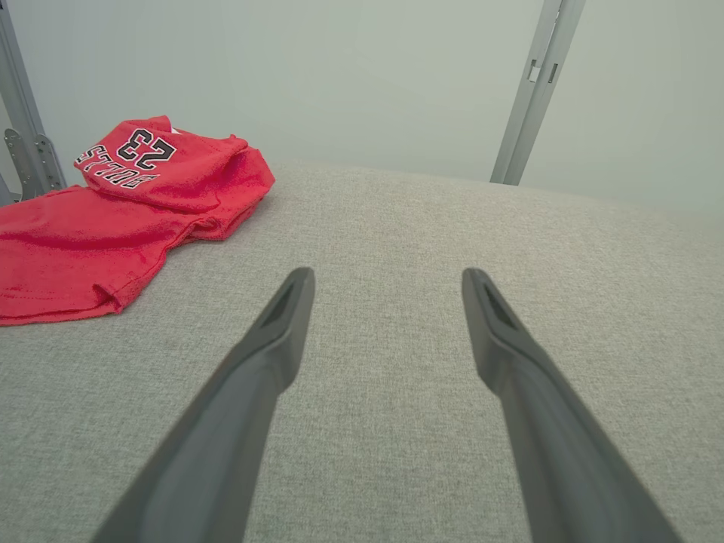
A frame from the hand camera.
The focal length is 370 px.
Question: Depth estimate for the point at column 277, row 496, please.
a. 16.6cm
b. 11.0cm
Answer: a

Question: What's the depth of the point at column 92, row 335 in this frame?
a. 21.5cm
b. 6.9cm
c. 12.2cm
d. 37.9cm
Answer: a

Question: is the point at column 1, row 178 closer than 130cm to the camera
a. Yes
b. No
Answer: a

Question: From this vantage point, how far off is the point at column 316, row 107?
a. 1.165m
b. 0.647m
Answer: b

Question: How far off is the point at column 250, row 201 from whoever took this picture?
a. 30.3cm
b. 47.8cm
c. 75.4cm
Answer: a

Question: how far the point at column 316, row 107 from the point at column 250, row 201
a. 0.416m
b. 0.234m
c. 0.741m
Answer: a

